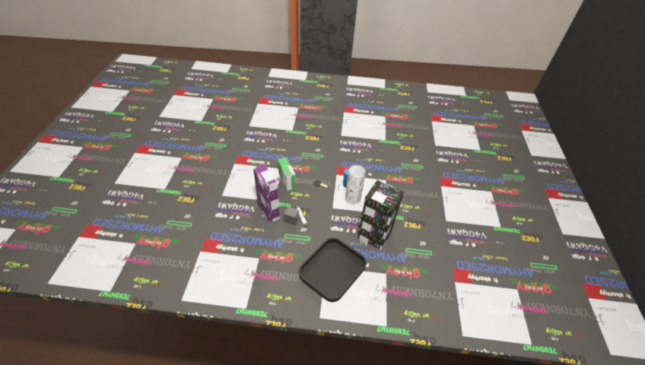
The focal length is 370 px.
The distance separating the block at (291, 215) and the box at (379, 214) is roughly 273 mm.
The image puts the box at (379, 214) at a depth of 990 mm.
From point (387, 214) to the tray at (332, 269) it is 223 mm.
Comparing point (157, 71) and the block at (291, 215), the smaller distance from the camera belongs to the block at (291, 215).
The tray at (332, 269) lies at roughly 1039 mm from the camera.
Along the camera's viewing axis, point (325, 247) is 1087 mm out.
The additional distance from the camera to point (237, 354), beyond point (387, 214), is 694 mm.
